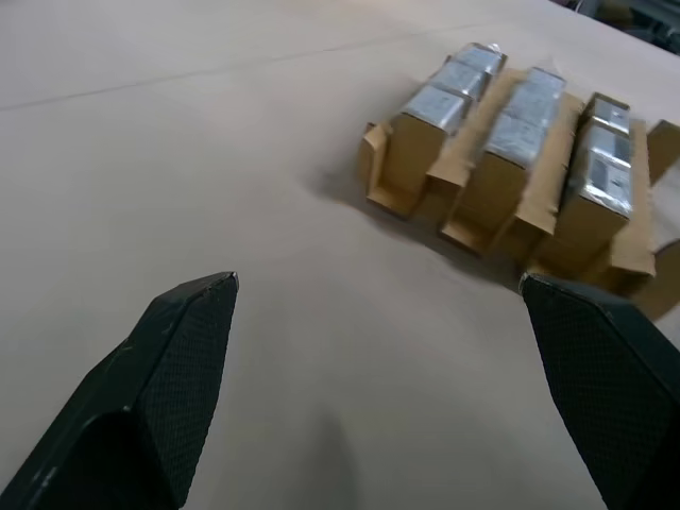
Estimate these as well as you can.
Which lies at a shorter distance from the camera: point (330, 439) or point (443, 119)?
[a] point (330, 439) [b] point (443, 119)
a
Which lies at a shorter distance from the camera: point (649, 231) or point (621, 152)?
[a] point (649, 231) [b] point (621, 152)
a
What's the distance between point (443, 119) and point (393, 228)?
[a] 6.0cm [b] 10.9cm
a
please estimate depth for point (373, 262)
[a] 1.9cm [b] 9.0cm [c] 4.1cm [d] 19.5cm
d
